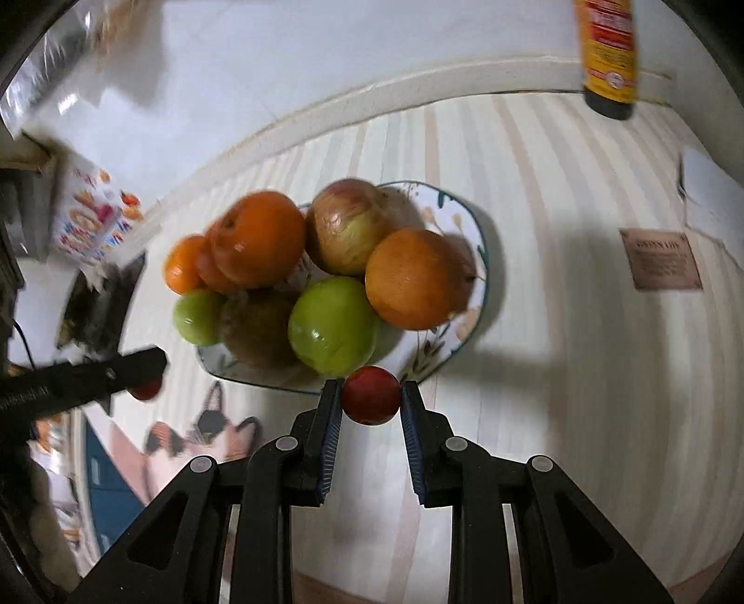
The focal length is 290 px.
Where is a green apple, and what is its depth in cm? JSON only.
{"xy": [197, 311], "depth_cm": 21.6}
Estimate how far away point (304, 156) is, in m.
0.327
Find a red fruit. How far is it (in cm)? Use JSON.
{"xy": [370, 393], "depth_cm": 11.0}
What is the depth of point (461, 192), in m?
0.208
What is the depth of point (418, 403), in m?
0.100
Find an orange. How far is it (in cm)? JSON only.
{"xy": [182, 278], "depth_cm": 22.9}
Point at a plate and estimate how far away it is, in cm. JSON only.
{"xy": [412, 355], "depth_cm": 17.0}
